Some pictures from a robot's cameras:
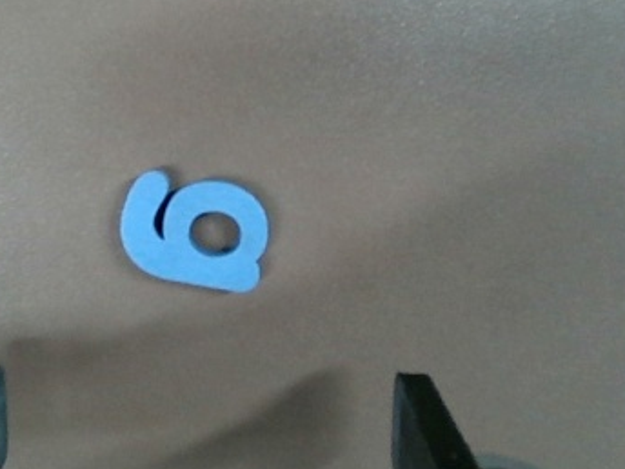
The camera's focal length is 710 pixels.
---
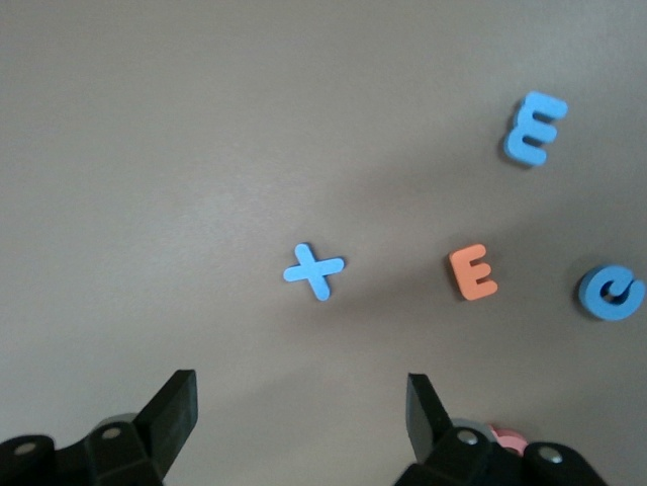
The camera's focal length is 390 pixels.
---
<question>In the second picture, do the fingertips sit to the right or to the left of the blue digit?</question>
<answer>left</answer>
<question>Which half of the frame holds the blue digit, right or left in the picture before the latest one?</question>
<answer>left</answer>
